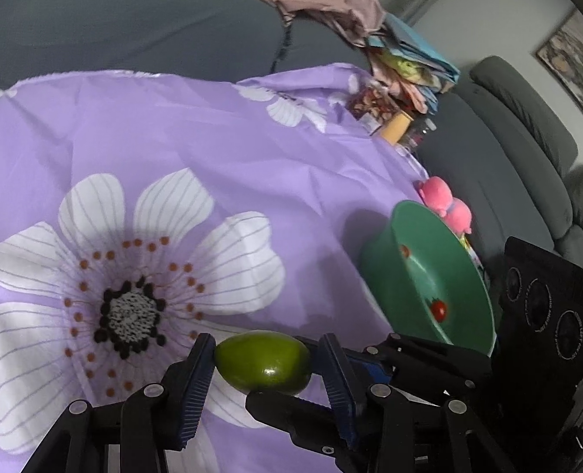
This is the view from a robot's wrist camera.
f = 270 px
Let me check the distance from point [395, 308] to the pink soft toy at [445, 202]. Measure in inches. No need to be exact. about 19 inches
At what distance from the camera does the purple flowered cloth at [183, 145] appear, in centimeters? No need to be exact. about 26 centimeters
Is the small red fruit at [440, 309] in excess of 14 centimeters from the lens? yes
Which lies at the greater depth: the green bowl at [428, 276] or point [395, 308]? the green bowl at [428, 276]
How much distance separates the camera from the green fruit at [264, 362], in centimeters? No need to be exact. about 10 centimeters
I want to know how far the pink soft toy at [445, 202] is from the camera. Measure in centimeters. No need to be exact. about 59 centimeters
